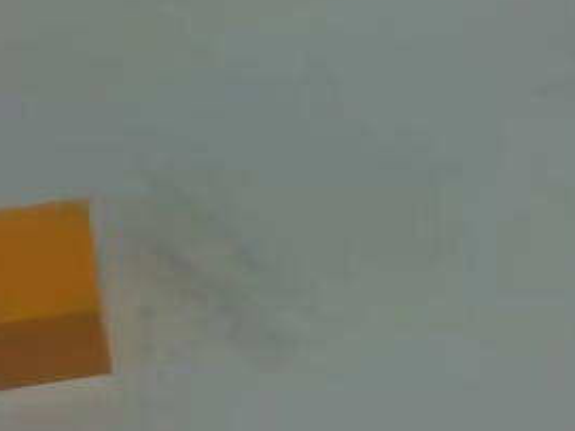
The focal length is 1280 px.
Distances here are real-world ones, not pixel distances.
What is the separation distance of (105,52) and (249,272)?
0.11 metres

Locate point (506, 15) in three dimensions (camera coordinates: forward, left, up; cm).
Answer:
(48.6, -8.2, 7.5)

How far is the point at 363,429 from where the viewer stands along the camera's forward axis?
0.39 metres

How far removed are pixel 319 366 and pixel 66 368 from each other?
7.8 cm

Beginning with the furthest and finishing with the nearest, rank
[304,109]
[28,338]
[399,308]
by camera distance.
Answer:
[304,109], [399,308], [28,338]

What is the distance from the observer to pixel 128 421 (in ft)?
1.28

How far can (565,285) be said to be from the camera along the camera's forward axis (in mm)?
421

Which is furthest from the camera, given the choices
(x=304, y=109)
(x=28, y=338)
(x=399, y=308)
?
(x=304, y=109)

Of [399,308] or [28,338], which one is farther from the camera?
[399,308]

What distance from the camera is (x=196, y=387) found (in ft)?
1.30

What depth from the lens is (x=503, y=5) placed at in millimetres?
489

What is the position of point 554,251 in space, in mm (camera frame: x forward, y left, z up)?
(428, -89, -12)

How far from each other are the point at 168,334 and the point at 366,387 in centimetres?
6.5

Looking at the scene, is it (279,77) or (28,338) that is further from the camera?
(279,77)

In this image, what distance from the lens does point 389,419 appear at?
0.39 meters

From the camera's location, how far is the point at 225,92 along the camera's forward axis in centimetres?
46.2

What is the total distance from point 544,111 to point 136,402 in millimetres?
180

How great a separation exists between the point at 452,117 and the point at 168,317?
0.418 feet

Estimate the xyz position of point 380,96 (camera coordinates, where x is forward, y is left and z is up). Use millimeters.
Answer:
(463, -34, 43)

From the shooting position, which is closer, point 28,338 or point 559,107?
point 28,338

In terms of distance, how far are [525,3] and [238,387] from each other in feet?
0.63

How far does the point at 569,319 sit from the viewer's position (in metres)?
0.41

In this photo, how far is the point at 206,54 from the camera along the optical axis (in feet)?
1.55
